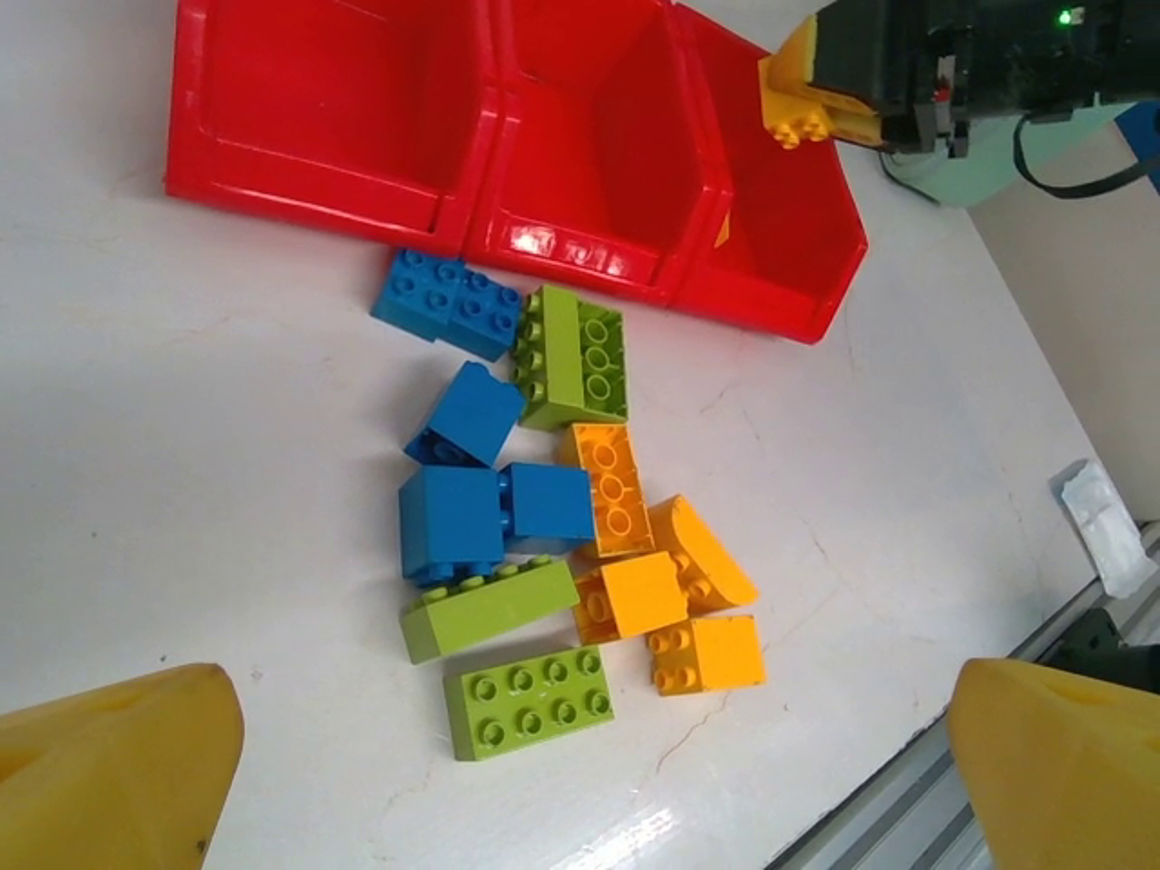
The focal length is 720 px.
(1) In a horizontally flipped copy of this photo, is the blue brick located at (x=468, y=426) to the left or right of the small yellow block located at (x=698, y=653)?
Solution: right
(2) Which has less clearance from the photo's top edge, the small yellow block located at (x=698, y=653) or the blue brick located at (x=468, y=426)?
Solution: the blue brick
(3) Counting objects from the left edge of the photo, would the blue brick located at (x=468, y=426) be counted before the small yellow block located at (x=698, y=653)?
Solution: yes
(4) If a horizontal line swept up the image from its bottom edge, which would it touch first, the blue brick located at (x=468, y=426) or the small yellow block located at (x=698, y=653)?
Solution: the small yellow block
